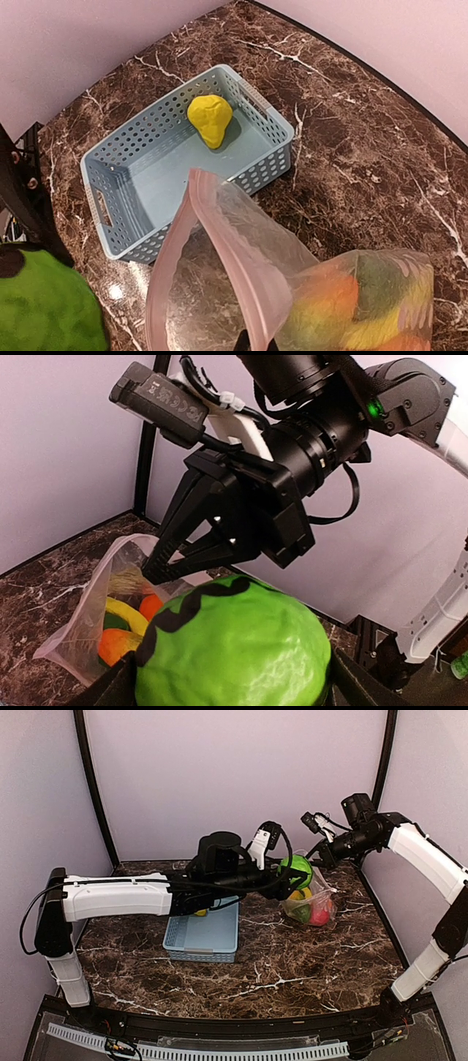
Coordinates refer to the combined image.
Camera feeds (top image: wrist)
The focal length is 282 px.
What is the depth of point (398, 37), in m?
0.40
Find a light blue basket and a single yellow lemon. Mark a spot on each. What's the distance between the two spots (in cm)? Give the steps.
Light blue basket: at (115, 156), depth ≈ 44.7 cm
Single yellow lemon: at (209, 119), depth ≈ 42.7 cm
Gap across the image ≈ 18.0 cm
Depth gap = 44.7 - 42.7 = 2.0 cm
Distance = sqrt(gap across the image^2 + depth gap^2) = sqrt(18.0^2 + 2.0^2) = 18.1 cm
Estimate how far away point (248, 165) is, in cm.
35.0
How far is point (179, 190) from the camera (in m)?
0.44
